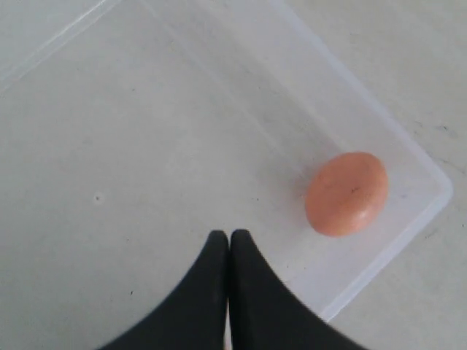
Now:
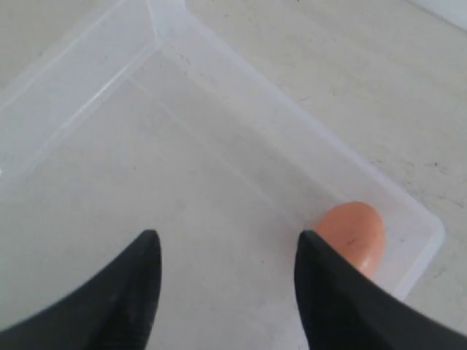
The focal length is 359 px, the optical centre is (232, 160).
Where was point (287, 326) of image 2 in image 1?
[273, 267]
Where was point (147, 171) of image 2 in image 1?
[147, 95]
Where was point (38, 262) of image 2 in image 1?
[23, 174]
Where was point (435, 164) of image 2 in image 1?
[445, 127]
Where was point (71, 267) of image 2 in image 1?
[58, 184]
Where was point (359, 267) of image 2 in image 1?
[357, 217]
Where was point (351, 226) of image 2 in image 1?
[355, 175]
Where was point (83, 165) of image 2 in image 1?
[79, 79]
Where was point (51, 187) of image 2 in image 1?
[42, 97]
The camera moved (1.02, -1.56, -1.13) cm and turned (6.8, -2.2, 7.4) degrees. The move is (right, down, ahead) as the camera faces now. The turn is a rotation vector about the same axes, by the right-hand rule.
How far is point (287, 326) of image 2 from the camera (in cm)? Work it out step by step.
Match in image 1: (273, 267)
Lens distortion: small
With the camera's turn undone = (273, 267) rotated by (-6.8, 2.2, -7.4) degrees = (306, 308)
Parallax in x = 306 - 287 = 19 px
Pixels from centre = 306 - 232 = 74 px
Depth = (focal length * move right - pixels from centre * move ahead) / parallax = (359 * 1.02 - 74 * (-1.13)) / 19 = (366.18 - (-83.62)) / 19 = 449.8 / 19 = 23.7 cm
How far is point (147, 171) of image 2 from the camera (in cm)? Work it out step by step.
Match in image 1: (147, 95)
Lens distortion: small
With the camera's turn undone = (147, 95) rotated by (-6.8, 2.2, -7.4) degrees = (158, 149)
Parallax in y = 149 - 171 = -22 px
Pixels from centre = 149 - 160 = -11 px
Depth = (focal length * move down - pixels from centre * move ahead) / parallax = (359 * (-1.56) - (-11) * (-1.13)) / (-22) = (-560.04 - 12.43) / (-22) = -572.47 / (-22) = 26.0 cm
